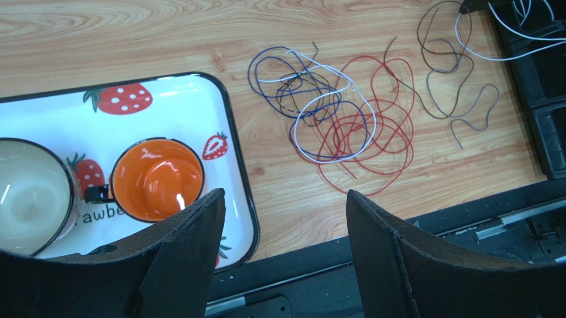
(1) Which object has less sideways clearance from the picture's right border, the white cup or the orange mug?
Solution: The orange mug.
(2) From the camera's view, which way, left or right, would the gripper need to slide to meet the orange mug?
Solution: Left.
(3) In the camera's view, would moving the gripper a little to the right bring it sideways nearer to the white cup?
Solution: No.
